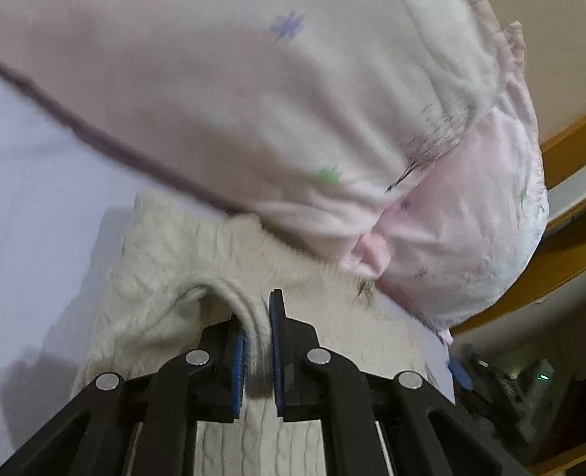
What's the depth of the large pink pillow at column 239, row 83 in this frame? -> 15.3cm
Taking depth into account, what's the distance between the point at column 492, row 238 and the point at column 244, row 34? -> 40.1cm
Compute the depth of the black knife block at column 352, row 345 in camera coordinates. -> No black knife block in view
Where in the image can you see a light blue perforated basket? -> Not in the image
Judge whether the point at column 372, row 56 lies more than 6.8cm away from the camera. True or false? -> True
